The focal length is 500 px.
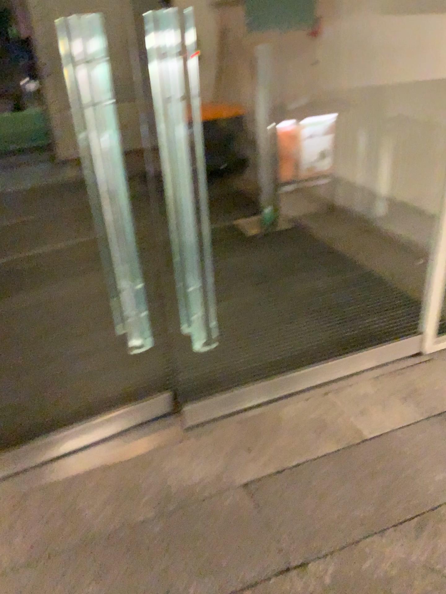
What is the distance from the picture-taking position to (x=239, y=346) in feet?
8.78

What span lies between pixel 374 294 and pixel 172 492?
1822 mm

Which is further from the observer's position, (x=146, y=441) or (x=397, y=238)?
(x=397, y=238)

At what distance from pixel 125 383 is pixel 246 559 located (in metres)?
1.11

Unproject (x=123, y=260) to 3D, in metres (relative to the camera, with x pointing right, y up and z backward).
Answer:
(-0.37, 0.11, -1.86)

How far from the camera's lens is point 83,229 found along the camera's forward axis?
178 inches

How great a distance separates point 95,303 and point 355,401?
1.77 m

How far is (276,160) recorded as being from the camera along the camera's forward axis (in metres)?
4.89

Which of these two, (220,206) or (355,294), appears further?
(220,206)

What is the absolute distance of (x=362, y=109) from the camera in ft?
11.9

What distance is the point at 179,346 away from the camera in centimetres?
266

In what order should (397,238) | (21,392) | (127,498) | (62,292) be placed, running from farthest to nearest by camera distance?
(397,238)
(62,292)
(21,392)
(127,498)

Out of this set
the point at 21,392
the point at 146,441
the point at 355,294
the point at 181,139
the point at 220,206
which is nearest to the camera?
the point at 181,139

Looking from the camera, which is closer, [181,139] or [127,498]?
[181,139]

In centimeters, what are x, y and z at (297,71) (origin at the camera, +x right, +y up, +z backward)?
(65, 189, -430)

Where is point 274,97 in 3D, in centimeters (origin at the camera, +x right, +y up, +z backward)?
(49, 183, -471)

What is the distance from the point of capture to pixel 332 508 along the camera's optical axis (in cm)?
173

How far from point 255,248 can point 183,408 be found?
6.36 feet

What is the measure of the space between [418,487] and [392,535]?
23 cm

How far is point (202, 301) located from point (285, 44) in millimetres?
3304

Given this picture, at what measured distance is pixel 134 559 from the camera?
5.24 ft

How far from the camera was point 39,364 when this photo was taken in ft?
8.65

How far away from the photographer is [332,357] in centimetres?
254
